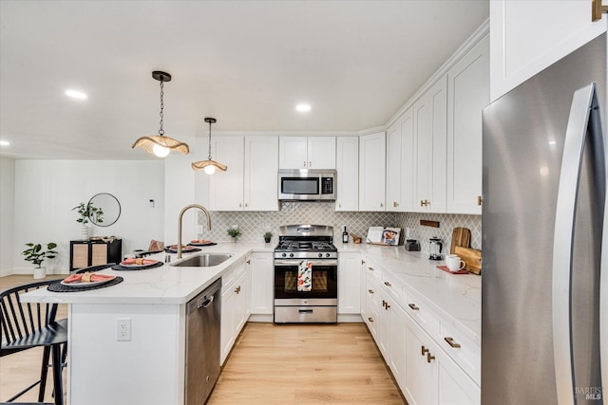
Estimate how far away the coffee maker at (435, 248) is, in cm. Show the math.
Opposite edges: (435, 236), (436, 260)
Physical size: about 22.7 cm
Size in the image = sqrt((436 - 435)^2 + (260 - 236)^2) = 24 px
Focal length: about 290 px
Distance = focal length * physical size / size in the image = 290 * 22.7 / 24 = 274.3 cm
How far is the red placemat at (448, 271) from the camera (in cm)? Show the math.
Opposite edges: (436, 267), (468, 273)
Physical size: about 24.3 cm
Size in the image = sqrt((468 - 436)^2 + (273 - 267)^2) = 33 px
Distance = focal length * physical size / size in the image = 290 * 24.3 / 33 = 213.5 cm
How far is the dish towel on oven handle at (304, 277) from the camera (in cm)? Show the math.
Opposite edges: (305, 260), (304, 291)
Physical size: about 38.2 cm
Size in the image = sqrt((305 - 304)^2 + (291 - 260)^2) = 31 px
Distance = focal length * physical size / size in the image = 290 * 38.2 / 31 = 357.4 cm
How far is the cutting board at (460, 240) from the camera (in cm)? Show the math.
Opposite edges: (454, 227), (454, 254)
Physical size: about 21.9 cm
Size in the image = 254 - 227 = 27 px
Distance = focal length * physical size / size in the image = 290 * 21.9 / 27 = 235.2 cm
